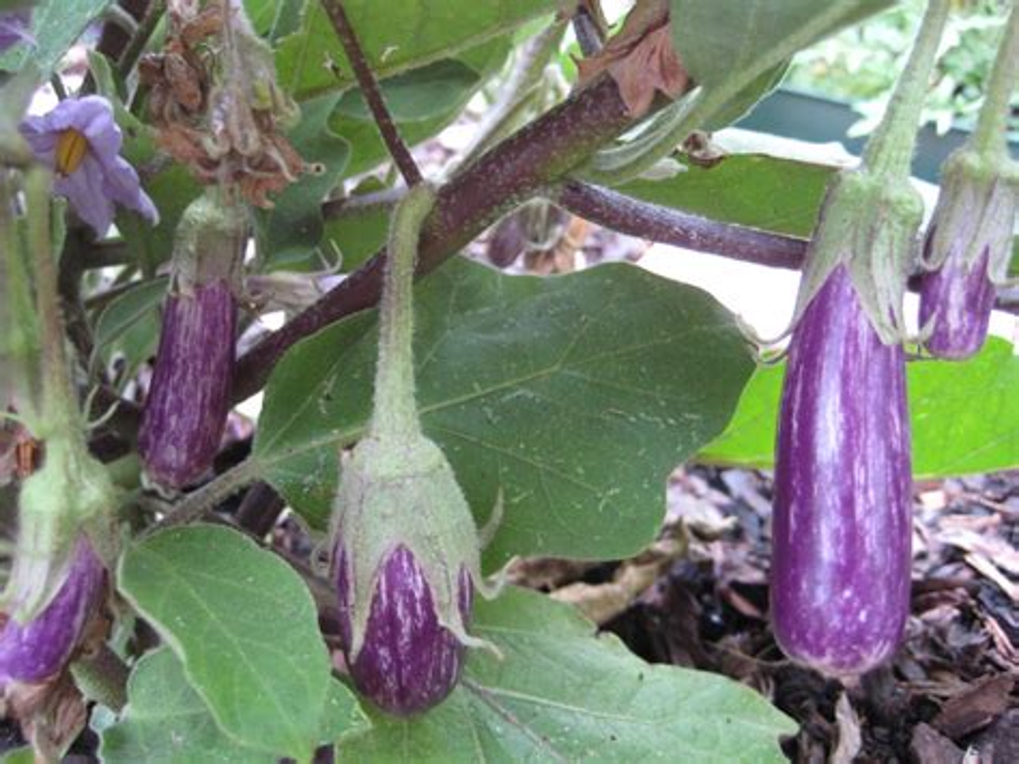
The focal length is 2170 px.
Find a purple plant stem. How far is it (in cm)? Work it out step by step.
Location: (463, 211)
Edge pixels: (235, 384), (618, 95)
Span in the image = √((618 − 235)² + (384 − 95)²) = 480 px
Real span ≈ 11.5 cm
Distance from the camera = focal length × real span / span in the image = 2170 × 11.5 / 480 = 52.0 cm
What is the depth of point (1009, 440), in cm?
63.3
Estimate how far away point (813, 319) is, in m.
0.482
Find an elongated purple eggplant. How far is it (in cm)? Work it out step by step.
Location: (841, 489)
Edge pixels: (841, 265), (841, 674)
Span in the image = 674 − 265 = 409 px
Real span ≈ 8.8 cm
Distance from the camera = focal length × real span / span in the image = 2170 × 8.8 / 409 = 46.7 cm
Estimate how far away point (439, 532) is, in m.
0.493
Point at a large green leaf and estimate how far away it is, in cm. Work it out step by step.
Location: (525, 401)
Edge pixels: (263, 414), (740, 388)
Span in the image = √((740 − 263)² + (414 − 388)²) = 478 px
Real span ≈ 12.5 cm
Distance from the camera = focal length × real span / span in the image = 2170 × 12.5 / 478 = 56.7 cm
